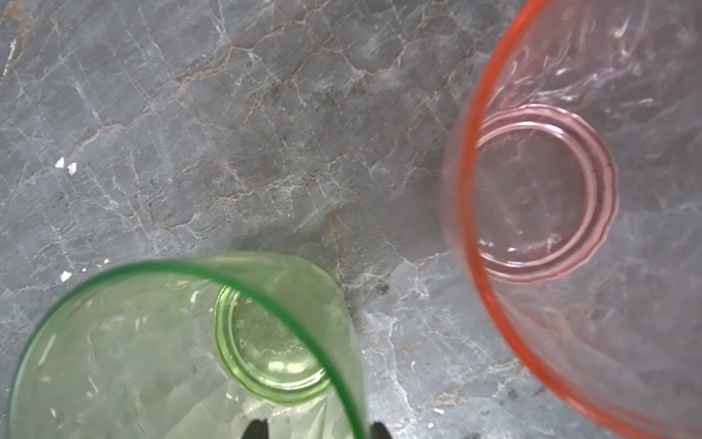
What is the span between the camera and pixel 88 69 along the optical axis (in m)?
0.162

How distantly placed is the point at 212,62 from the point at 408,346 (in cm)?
14.8

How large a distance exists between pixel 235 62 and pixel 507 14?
0.373 ft

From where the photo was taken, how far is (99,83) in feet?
0.531

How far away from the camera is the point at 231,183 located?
0.158 meters

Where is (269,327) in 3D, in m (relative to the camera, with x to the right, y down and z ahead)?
(-0.038, 0.046, 0.154)

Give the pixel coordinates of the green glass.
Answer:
(184, 412)

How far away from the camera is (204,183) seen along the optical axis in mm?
159

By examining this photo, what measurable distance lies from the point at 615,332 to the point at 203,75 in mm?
202

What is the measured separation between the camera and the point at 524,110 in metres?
0.147

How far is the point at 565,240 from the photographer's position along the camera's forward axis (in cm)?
14.8

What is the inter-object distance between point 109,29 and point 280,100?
9.1 centimetres

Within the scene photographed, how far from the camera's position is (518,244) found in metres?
0.149

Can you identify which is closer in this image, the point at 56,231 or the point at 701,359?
the point at 701,359

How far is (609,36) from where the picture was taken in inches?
5.69

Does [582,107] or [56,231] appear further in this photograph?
[56,231]

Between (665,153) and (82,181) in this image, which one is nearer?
(665,153)

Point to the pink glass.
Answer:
[651, 194]

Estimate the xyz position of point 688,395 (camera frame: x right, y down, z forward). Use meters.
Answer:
(0.131, 0.064, 0.146)
